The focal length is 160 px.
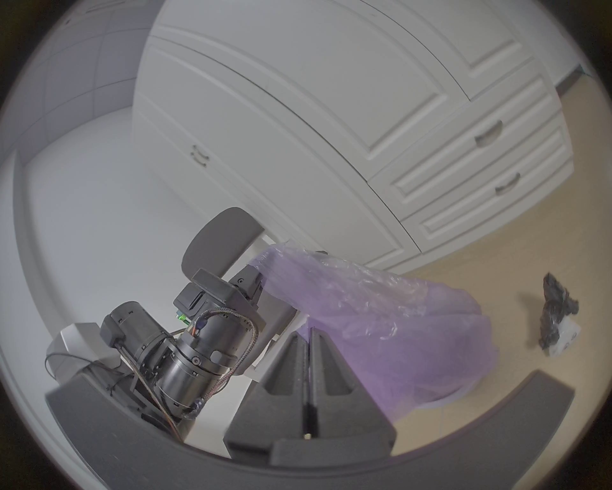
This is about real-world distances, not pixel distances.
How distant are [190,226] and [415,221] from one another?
1.19m

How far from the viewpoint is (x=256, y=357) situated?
0.32 metres

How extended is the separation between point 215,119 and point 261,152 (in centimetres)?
24.3

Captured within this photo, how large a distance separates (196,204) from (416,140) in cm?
108.4

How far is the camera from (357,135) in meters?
0.41

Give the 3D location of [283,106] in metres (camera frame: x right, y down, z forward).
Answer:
(-0.067, -0.426, 0.412)

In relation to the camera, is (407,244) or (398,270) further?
(398,270)

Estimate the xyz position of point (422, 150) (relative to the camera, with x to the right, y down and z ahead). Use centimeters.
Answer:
(32.6, -26.6, 36.3)

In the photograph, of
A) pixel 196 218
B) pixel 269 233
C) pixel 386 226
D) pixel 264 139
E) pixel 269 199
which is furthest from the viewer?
pixel 196 218

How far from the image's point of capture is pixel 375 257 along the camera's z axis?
674 mm

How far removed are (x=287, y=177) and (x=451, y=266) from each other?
70.4cm

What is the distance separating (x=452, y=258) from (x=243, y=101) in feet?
3.13

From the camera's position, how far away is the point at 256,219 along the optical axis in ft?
2.52

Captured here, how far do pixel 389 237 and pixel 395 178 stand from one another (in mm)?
230

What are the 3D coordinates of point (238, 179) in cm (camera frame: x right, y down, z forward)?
(-28.3, -28.3, 64.7)

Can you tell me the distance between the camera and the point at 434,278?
538 millimetres

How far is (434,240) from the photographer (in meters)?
0.52

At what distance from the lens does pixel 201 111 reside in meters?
0.48

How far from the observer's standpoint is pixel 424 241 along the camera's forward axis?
0.54 m

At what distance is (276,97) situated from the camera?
399 millimetres

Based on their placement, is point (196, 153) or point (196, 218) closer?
point (196, 153)

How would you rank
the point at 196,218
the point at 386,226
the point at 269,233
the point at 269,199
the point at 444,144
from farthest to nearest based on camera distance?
the point at 196,218
the point at 269,233
the point at 269,199
the point at 386,226
the point at 444,144

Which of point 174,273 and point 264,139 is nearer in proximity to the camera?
point 264,139
